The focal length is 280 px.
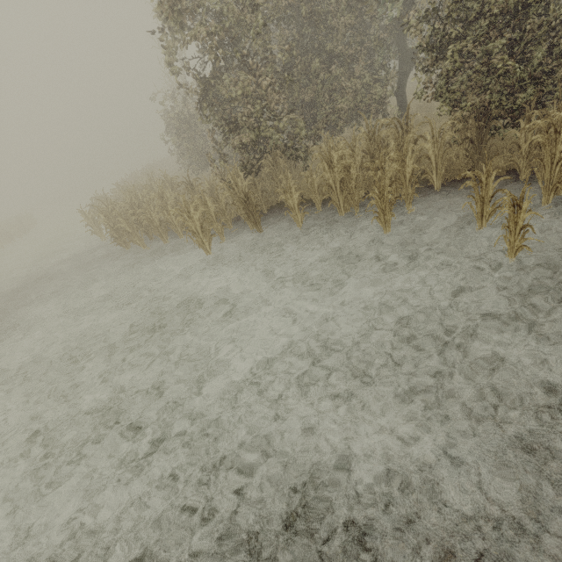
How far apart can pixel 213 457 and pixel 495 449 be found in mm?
3029

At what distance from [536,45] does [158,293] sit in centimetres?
984

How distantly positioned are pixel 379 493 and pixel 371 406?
34.2 inches

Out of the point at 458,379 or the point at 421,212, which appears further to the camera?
the point at 421,212

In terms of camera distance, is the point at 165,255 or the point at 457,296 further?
the point at 165,255

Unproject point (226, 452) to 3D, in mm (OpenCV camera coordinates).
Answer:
(-680, 2128, 3482)

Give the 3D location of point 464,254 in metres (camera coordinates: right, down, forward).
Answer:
(3.21, -0.47, 4.90)

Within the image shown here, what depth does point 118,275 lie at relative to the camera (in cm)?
995

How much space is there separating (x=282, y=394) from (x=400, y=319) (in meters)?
2.08

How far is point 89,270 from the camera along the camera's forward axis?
457 inches

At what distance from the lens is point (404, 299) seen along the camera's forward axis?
4527 mm

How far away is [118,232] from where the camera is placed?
11750mm

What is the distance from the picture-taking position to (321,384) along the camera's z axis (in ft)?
12.5

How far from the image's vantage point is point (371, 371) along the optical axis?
371 cm

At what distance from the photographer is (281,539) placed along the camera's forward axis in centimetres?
262

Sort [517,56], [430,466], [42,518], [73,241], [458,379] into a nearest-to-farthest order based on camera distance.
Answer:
[430,466] < [458,379] < [42,518] < [517,56] < [73,241]

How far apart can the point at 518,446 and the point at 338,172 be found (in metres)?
6.13

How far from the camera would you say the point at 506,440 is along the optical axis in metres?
2.65

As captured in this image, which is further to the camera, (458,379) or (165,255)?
(165,255)

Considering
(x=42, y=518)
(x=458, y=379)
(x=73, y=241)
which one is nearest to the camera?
(x=458, y=379)

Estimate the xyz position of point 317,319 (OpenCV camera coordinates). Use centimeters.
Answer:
(63, 66, 484)

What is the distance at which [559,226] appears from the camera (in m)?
4.65

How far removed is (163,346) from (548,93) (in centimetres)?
1038
